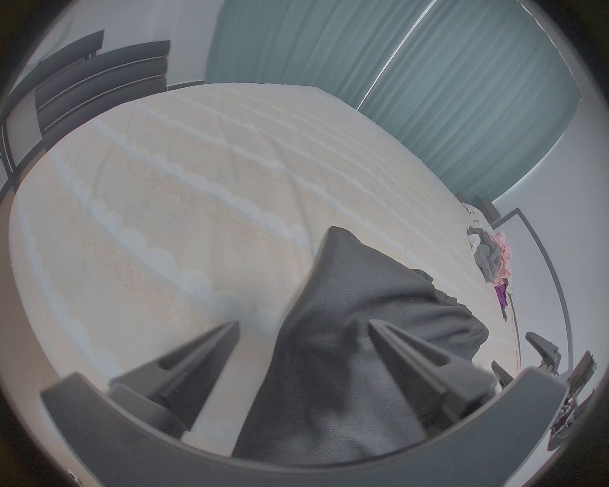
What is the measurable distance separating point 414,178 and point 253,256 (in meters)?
0.614

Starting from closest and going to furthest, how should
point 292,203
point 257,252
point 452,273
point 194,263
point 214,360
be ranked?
point 214,360 → point 194,263 → point 257,252 → point 292,203 → point 452,273

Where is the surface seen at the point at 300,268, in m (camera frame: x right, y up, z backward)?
(-0.003, -0.020, -0.131)

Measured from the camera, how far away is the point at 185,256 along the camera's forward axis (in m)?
0.097

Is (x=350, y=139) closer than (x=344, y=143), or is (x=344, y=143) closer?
(x=344, y=143)

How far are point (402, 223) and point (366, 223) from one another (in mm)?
104

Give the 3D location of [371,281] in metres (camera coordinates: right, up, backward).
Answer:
(0.056, -0.031, -0.127)

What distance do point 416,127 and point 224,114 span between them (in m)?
1.525

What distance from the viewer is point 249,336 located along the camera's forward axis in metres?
0.090

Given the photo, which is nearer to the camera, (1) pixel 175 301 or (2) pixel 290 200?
(1) pixel 175 301

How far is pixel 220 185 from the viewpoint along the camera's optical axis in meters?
0.138

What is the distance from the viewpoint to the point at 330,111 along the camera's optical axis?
1.659 feet

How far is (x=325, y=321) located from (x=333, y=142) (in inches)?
13.48

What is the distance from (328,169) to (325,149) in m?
0.071

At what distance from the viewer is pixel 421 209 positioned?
0.345 meters

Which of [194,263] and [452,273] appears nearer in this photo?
[194,263]

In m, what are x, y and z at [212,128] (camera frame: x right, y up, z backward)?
(-0.126, 0.159, -0.178)

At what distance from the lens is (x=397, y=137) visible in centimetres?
113.8

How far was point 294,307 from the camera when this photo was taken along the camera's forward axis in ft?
0.337

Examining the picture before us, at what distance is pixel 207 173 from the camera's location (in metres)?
0.138

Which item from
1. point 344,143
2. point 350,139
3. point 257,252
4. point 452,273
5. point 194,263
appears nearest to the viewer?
point 194,263

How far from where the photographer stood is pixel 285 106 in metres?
0.340

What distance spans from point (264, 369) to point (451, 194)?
4.757ft
